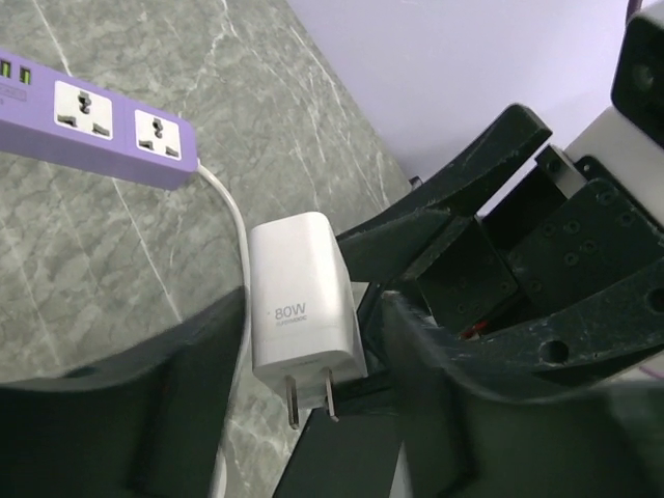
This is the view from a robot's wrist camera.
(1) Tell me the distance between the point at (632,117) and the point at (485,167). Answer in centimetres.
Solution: 5.6 centimetres
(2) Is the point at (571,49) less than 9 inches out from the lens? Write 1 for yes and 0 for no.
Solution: 0
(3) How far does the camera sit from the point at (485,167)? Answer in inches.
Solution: Depth: 6.7 inches.
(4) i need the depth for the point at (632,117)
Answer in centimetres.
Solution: 15.4 centimetres or so.
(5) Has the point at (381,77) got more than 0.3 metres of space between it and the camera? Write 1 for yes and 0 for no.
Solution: 1
